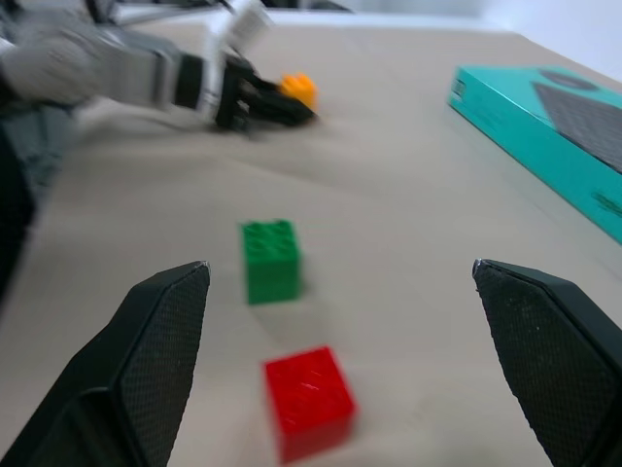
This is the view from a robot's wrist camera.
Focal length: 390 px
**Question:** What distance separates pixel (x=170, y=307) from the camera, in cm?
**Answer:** 7 centimetres

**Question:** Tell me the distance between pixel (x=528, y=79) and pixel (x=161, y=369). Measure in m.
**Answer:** 0.49 metres

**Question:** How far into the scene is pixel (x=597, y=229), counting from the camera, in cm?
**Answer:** 30 centimetres

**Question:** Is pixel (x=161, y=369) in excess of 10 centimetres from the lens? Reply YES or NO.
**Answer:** NO

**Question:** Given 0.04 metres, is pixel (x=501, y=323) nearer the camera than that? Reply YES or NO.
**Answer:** NO

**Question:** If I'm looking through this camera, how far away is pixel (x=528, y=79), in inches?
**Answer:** 17 inches

